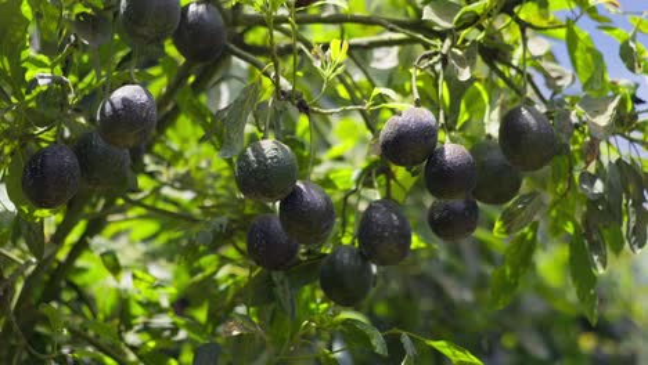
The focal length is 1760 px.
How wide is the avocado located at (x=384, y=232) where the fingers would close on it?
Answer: It's about 0.07 m across.
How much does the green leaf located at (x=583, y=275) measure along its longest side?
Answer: Best guess, 0.15 m.
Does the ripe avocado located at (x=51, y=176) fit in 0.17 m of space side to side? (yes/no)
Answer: yes
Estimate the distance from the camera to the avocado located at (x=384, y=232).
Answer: Close to 2.34 m.
